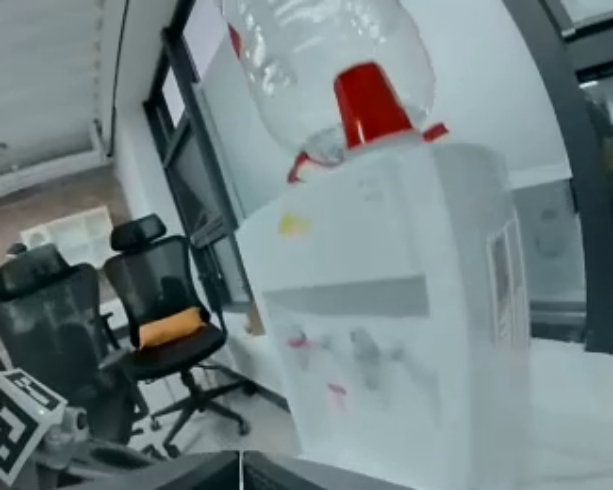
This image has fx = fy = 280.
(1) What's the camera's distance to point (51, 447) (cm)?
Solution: 13.0 cm
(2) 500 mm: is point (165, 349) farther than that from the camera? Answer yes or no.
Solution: yes
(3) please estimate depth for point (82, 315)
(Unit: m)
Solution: 0.893 m
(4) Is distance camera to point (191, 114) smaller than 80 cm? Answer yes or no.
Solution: no
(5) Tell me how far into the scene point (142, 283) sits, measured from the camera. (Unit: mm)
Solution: 1454 mm
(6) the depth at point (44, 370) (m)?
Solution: 0.763 m
